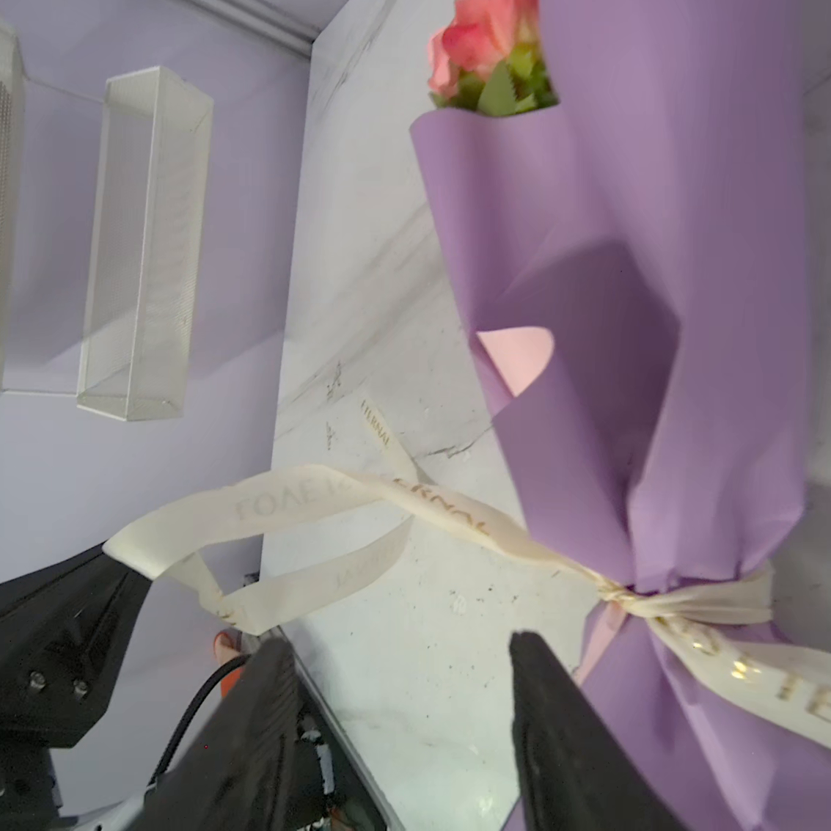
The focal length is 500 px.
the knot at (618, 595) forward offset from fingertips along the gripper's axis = 2 in
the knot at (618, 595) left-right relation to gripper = Right
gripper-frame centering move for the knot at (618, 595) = 3 in right / 2 in down
